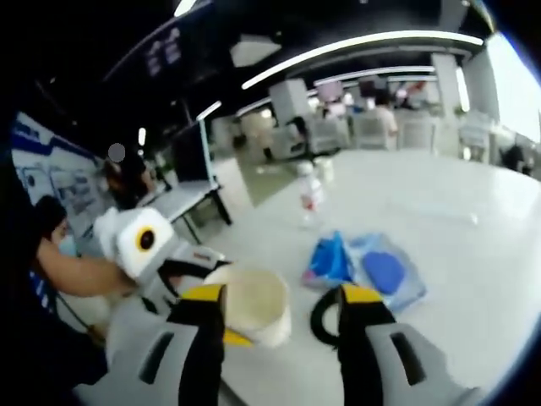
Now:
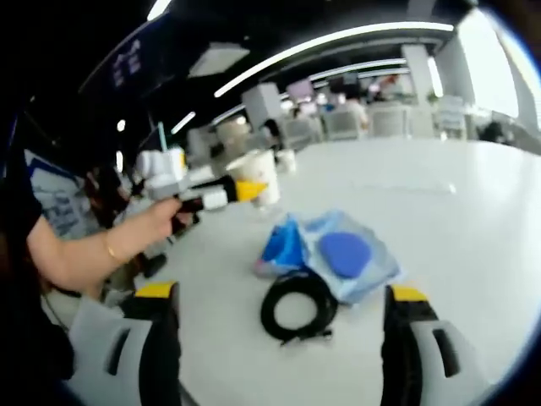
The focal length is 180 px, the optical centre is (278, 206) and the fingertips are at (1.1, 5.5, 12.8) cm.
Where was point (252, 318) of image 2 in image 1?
[302, 324]
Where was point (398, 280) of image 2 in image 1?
[425, 299]
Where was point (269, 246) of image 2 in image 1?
[316, 257]
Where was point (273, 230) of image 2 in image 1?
[318, 242]
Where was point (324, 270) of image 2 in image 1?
[368, 285]
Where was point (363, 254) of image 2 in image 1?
[398, 273]
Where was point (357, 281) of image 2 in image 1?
[394, 297]
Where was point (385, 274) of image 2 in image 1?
[415, 293]
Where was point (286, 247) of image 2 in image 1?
[335, 262]
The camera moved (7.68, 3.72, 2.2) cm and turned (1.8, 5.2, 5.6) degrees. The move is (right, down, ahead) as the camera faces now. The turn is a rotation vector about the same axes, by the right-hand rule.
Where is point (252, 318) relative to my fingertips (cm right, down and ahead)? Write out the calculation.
Same point in image 1: (302, 324)
Lens distortion: too large to triangulate
Depth by eye ≈ 23.1 cm
Right of the camera ≈ -3.9 cm
Down from the camera ≈ 16.9 cm
Offset = (right, down, depth) - fingertips = (-3.9, 16.9, 23.1) - (1.1, 5.5, 12.8) = (-5.0, 11.4, 10.3) cm
Between the fingers? no
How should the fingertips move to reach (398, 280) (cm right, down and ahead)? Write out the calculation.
Same point in image 1: (425, 299)
Lens distortion: too large to triangulate
Depth by eye ≈ 18.5 cm
Right of the camera ≈ 15.9 cm
Down from the camera ≈ 9.8 cm
Offset = (right, down, depth) - fingertips = (15.9, 9.8, 18.5) - (1.1, 5.5, 12.8) = (14.8, 4.3, 5.7) cm
Between the fingers? no
